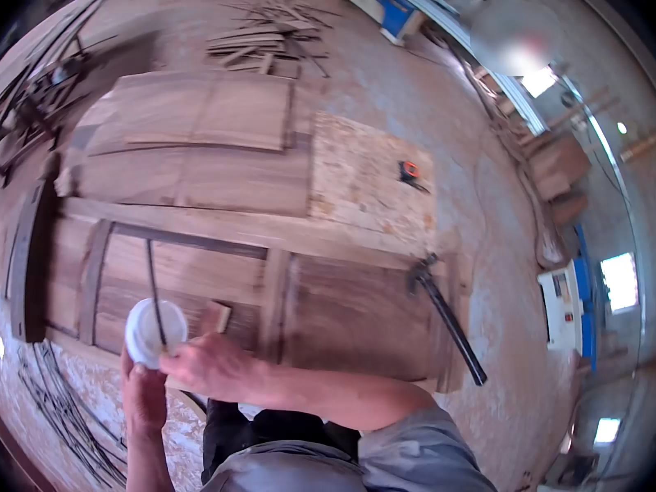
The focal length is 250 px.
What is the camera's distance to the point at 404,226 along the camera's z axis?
0.715m

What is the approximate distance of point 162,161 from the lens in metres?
0.528

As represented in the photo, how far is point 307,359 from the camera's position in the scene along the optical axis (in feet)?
1.625

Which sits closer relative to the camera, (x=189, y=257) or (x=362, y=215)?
(x=189, y=257)

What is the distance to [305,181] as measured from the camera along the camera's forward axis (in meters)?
0.634

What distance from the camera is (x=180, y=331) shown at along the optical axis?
29.9 centimetres

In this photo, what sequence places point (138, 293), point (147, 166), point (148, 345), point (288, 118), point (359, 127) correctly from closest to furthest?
1. point (148, 345)
2. point (138, 293)
3. point (147, 166)
4. point (288, 118)
5. point (359, 127)

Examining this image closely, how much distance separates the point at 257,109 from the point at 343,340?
63.6cm

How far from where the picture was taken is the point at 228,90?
1.964ft

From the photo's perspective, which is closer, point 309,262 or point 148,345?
point 148,345

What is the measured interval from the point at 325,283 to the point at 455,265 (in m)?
0.392

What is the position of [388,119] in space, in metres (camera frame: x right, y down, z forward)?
(0.488, -1.025, 1.817)

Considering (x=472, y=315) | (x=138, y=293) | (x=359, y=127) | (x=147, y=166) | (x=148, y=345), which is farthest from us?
(x=472, y=315)

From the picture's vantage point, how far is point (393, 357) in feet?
1.813

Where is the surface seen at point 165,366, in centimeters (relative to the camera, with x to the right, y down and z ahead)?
(-19.1, 14.1, 22.5)

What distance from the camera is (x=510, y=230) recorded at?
197.2 centimetres

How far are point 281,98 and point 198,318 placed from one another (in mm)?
630

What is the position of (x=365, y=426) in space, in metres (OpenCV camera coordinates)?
(0.046, 0.217, 0.244)

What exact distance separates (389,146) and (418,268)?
16.78 inches

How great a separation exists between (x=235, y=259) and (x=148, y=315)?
23.3 cm

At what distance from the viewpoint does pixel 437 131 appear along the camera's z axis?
81.53 inches

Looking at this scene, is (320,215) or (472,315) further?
(472,315)

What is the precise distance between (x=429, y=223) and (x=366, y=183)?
241 mm
